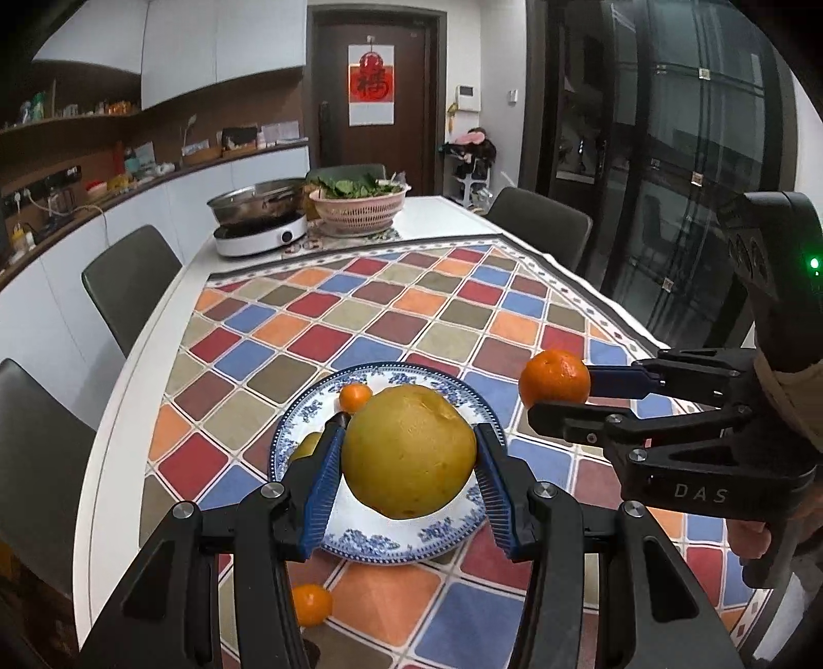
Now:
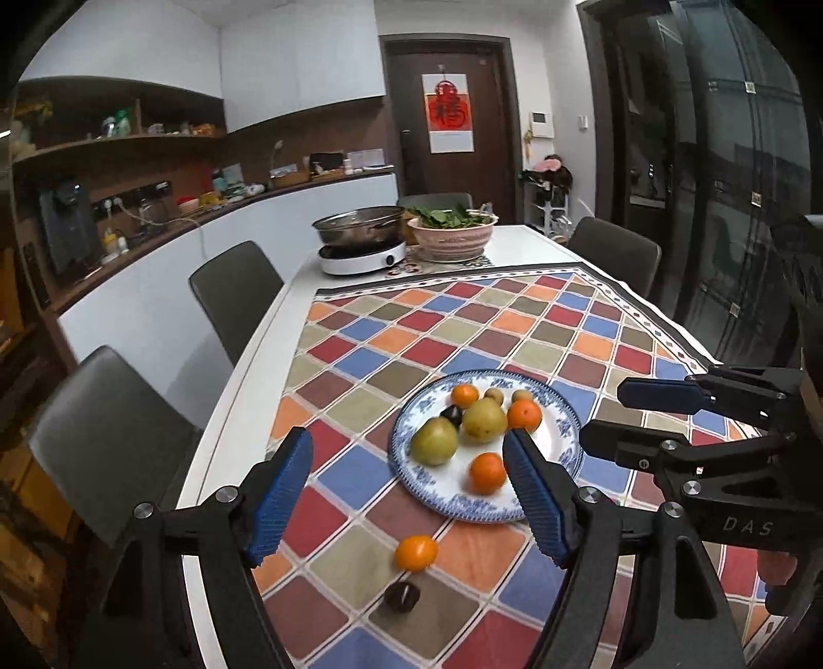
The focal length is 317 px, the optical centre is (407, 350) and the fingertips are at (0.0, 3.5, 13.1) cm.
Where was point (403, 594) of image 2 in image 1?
[302, 651]
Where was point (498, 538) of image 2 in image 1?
[406, 580]
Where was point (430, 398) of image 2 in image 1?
[316, 402]
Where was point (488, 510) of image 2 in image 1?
[389, 549]
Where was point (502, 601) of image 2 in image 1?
[419, 654]
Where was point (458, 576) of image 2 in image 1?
[362, 629]
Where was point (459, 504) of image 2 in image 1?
[352, 542]
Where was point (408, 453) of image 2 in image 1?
[288, 476]
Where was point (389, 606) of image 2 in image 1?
[288, 664]
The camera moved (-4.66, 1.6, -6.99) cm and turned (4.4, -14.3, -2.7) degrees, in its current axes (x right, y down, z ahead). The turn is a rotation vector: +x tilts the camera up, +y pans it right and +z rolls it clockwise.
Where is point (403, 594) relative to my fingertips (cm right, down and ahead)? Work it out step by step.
Same point in image 1: (302, 651)
Lens distortion: too large to triangulate
Depth by eye ≈ 19.1 cm
Right of the camera ≈ -0.3 cm
Down from the camera ≈ 18.9 cm
From the fingertips = (right, down, depth) - fingertips = (-0.3, 18.9, 19.1) - (0.0, 3.5, 13.1) = (-0.3, 15.4, 6.0) cm
Between the fingers? no
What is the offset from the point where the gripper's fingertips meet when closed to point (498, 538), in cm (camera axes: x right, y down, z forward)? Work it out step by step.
Same point in image 1: (406, 580)
Lens distortion: too large to triangulate
Depth by eye ≈ 24.3 cm
Right of the camera ≈ 8.2 cm
Down from the camera ≈ 17.1 cm
From the fingertips = (right, down, depth) - fingertips = (8.2, 17.1, 24.3) - (0.0, 3.5, 13.1) = (8.2, 13.6, 11.2) cm
Between the fingers? no
